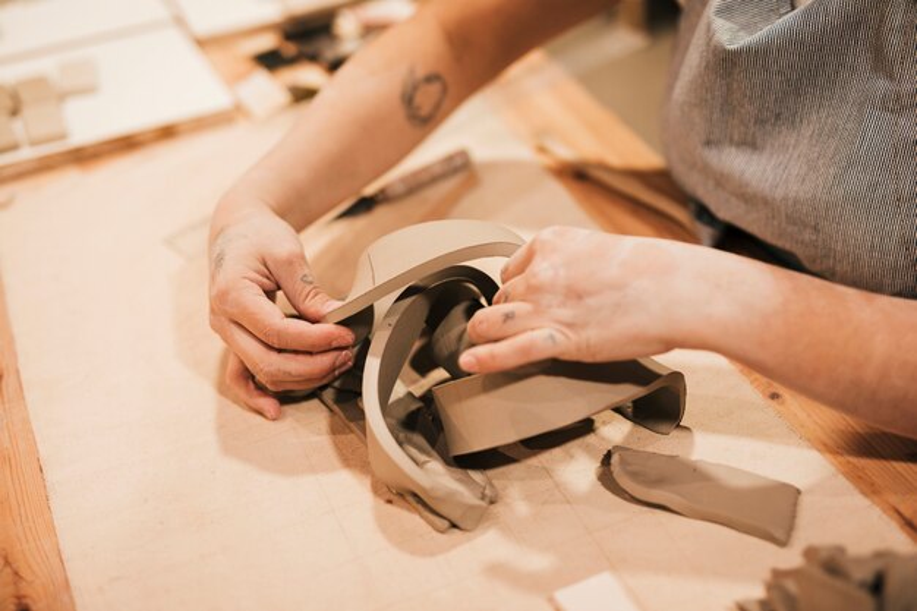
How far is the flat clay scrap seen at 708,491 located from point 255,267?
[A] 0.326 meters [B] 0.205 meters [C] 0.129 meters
A
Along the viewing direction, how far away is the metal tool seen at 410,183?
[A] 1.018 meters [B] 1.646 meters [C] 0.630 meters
A
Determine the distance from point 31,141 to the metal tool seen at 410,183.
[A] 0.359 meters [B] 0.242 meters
A
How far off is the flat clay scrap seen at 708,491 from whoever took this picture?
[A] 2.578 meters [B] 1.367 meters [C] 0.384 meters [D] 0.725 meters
D
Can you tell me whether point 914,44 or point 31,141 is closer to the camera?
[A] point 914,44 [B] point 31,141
A
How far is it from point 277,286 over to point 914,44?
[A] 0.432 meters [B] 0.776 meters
A
